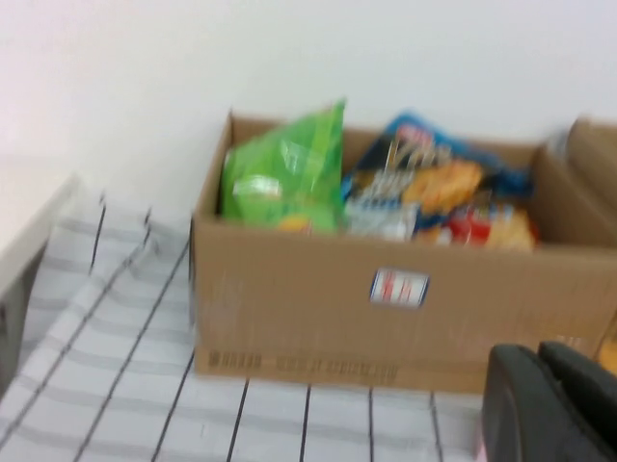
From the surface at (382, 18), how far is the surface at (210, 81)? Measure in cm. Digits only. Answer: 16.7
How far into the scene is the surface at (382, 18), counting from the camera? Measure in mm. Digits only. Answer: 527
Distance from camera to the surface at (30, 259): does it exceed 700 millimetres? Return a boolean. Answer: false
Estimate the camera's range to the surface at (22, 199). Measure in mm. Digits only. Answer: 490
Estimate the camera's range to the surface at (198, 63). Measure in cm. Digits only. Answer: 53.8
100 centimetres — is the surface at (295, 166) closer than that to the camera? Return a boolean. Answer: true
